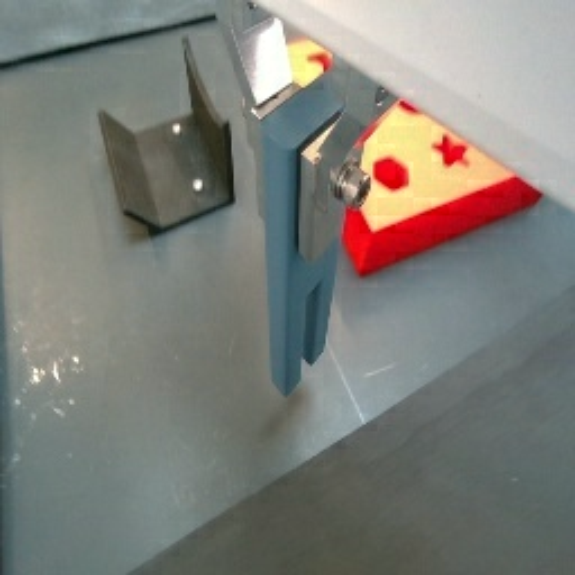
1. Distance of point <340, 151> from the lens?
11.6 cm
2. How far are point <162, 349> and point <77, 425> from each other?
7.4 cm
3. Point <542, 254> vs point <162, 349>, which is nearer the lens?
point <162, 349>
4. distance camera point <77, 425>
26.1 cm
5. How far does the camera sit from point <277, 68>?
12.5 cm
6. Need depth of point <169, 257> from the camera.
33.2 cm
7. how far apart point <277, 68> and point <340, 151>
3.4 cm
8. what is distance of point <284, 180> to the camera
12.5 cm
